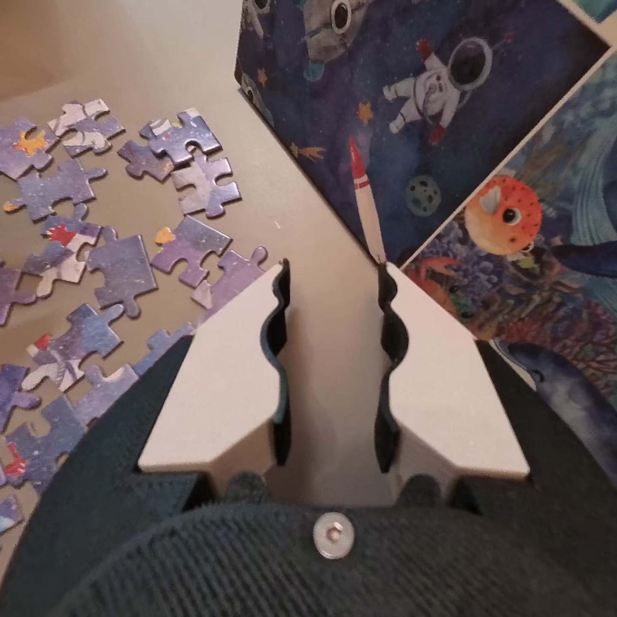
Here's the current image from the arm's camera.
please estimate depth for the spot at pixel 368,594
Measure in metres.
0.045 metres.

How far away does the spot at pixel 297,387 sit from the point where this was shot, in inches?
6.3 inches.

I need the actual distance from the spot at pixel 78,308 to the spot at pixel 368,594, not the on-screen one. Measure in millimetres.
175 millimetres.

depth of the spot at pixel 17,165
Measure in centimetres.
19.2 centimetres.

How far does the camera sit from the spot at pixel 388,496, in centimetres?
14.8 centimetres.

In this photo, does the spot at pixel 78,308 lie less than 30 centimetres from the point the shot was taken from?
Yes.

